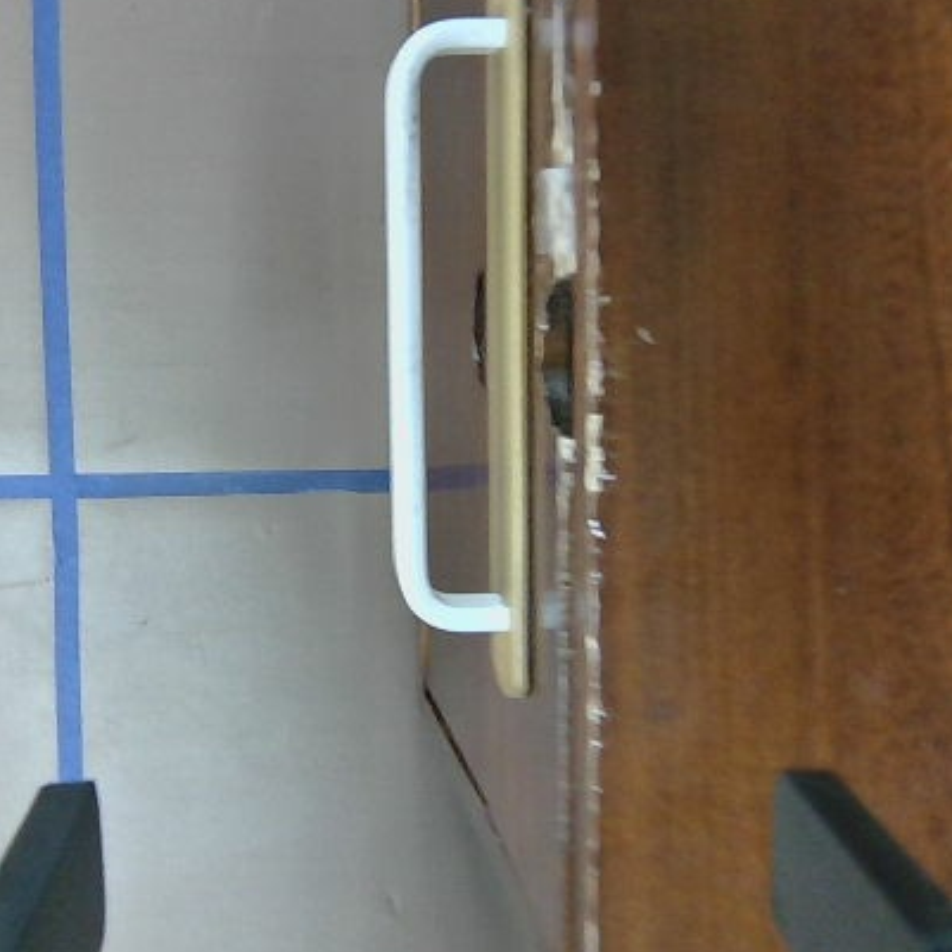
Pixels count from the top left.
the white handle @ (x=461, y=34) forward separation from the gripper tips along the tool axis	14.4 cm
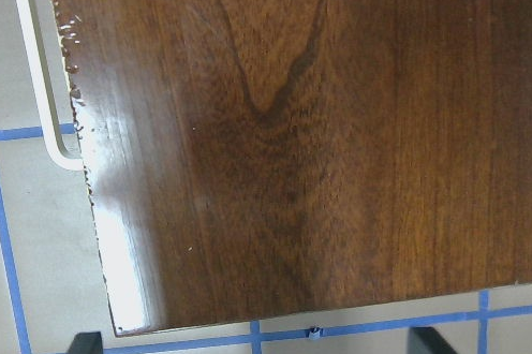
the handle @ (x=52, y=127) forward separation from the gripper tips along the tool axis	16.4 cm
